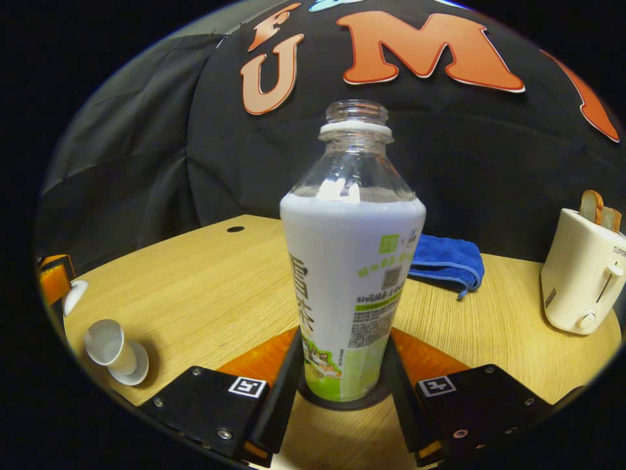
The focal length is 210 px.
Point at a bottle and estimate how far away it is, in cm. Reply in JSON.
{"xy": [349, 261], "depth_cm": 6.5}
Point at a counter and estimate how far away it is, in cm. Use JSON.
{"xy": [195, 294], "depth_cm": 25.5}
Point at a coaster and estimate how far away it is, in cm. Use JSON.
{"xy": [313, 396], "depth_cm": 11.4}
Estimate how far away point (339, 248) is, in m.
0.06
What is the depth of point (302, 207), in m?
0.07
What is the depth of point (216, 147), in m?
0.54
